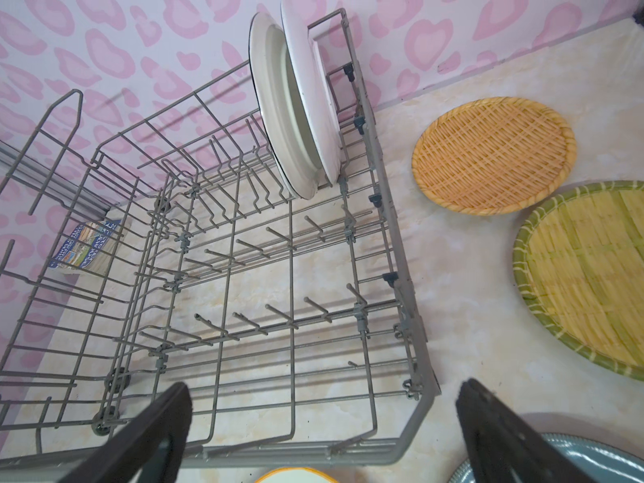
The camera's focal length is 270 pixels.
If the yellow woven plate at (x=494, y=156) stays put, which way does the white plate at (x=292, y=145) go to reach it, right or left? right
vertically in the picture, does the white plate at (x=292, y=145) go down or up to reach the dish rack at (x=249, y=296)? down
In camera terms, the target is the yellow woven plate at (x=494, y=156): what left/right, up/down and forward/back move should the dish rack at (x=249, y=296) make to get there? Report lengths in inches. 13.2 to the right, then 7.2 up, then 2.7 back
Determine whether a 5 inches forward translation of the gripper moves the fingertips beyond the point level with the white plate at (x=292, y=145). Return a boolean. False
